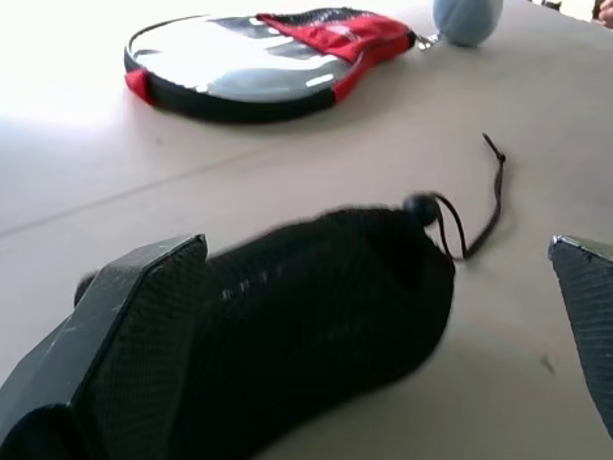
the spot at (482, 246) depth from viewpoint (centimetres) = 24.9
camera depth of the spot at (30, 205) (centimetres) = 26.4
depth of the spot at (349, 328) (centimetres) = 16.7
